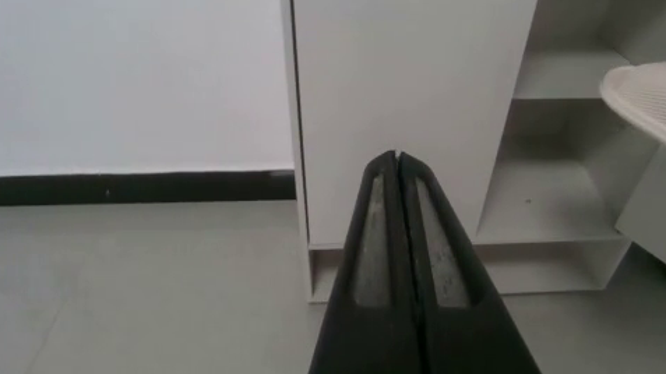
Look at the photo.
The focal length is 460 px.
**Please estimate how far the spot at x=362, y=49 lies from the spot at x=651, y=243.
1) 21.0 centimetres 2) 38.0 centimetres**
2

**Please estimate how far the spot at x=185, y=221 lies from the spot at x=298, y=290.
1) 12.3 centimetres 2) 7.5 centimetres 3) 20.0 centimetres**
3

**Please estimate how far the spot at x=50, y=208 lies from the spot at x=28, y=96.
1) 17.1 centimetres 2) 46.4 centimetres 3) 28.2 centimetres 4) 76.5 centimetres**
1

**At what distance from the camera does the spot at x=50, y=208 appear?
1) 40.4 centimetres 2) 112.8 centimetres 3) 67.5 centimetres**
3

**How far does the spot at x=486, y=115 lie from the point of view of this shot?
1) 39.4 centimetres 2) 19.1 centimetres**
1

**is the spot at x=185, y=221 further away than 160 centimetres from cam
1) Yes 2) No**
2

